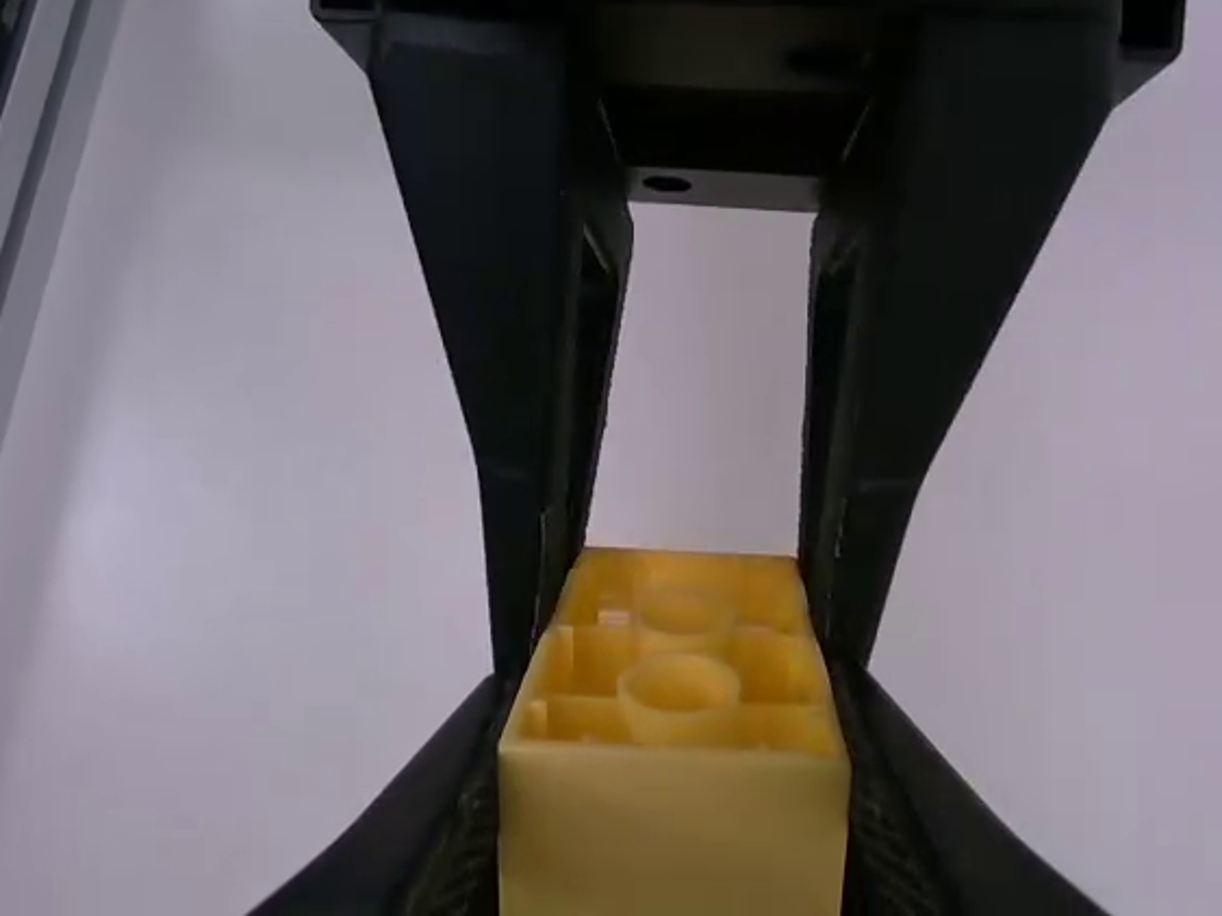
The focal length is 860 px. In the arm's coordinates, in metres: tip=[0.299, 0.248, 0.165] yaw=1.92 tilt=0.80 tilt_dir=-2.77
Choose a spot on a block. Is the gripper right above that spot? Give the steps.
Block: at (673, 832)
Where the gripper would land: (677, 717)
Gap right in the image: about 0.001 m
Gap up in the image: about -0.010 m
Image right, in the arm's axes = (cos(yaw), sin(yaw)) = (cos(1.92), sin(1.92)) = (-0.342, 0.940)
Image up, in the arm's axes = (-sin(yaw), cos(yaw)) = (-0.940, -0.342)
Move = gap right * image right + gap up * image up = 0.001 * (-0.342, 0.940) + (-0.010) * (-0.940, -0.342) = (0.009, 0.004) m
Target = tip + move = (0.299, 0.248) + (0.009, 0.004) = (0.308, 0.252) m
Distance to move = sqrt(0.009^2 + 0.004^2) = 0.010 m
Lined up (within 0.02 m)? 0.010 < 0.02, so yes
